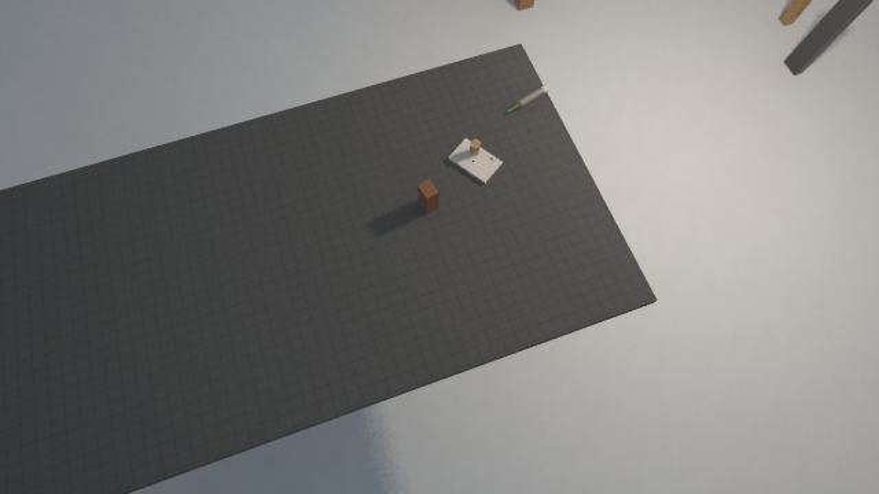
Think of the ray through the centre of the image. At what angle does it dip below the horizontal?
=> Approx. 69°
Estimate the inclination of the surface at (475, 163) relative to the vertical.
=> Approx. 89°
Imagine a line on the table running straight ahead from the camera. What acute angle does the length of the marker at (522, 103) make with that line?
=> Approx. 55°
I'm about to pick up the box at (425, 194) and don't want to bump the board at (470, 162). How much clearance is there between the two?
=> Approx. 10.3 cm
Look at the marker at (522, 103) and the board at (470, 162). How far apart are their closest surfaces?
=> Approx. 12.3 cm
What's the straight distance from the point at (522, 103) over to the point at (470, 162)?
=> Approx. 21.3 cm
